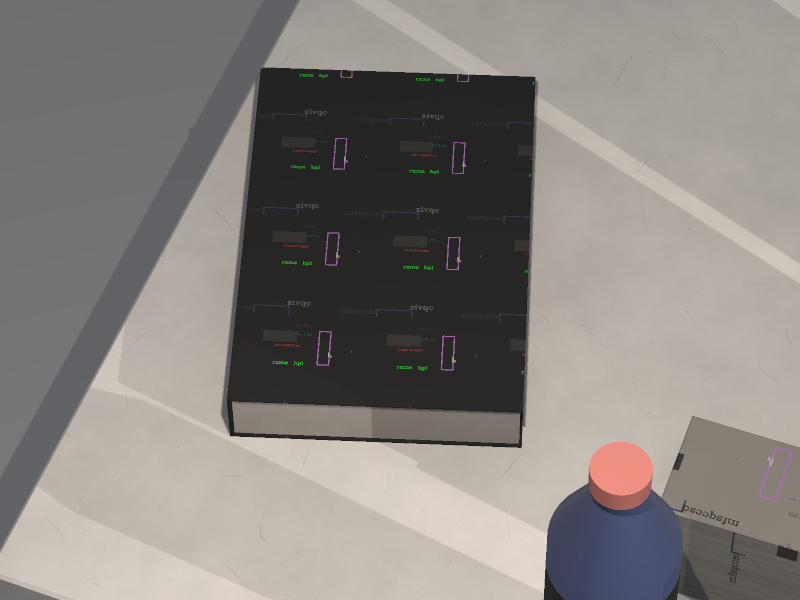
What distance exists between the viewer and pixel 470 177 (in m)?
1.834

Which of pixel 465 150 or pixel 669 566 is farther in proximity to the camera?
pixel 465 150

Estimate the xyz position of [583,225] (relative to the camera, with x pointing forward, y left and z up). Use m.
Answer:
(1.857, -0.106, 0.043)

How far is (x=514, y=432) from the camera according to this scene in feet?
5.775

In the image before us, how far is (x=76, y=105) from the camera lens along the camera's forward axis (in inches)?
114.30

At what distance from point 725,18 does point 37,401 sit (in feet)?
3.126

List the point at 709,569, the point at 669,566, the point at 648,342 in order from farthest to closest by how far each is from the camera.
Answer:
the point at 648,342, the point at 709,569, the point at 669,566

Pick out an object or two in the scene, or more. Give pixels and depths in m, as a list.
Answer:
- bottle (614,534): 1.529 m

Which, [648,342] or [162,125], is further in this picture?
[162,125]

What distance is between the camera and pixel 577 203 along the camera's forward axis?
186.7 centimetres

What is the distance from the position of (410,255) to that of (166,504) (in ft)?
0.646

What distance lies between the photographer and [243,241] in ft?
5.938

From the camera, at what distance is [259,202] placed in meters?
1.825

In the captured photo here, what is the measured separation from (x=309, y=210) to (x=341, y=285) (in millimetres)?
56

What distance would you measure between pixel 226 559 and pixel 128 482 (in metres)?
0.074

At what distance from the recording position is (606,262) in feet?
6.043

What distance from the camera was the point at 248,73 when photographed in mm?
2923

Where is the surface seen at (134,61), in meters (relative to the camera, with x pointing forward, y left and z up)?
(2.933, 0.242, 0.217)
